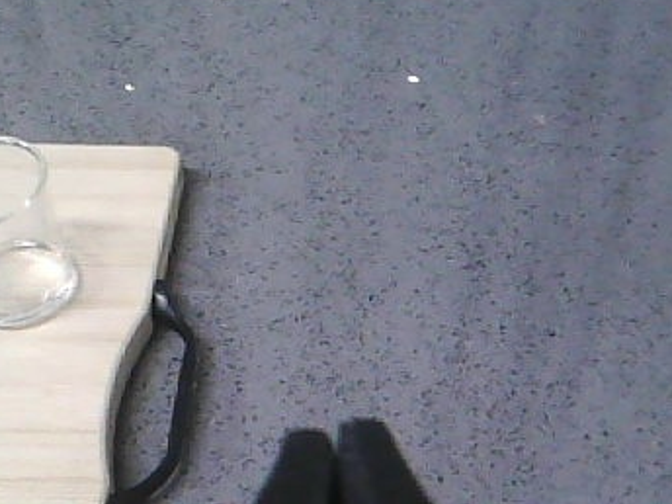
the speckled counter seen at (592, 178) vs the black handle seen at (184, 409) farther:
speckled counter
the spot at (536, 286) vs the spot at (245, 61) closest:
spot at (536, 286)
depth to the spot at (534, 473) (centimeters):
34.8
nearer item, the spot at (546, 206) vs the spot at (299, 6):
spot at (546, 206)
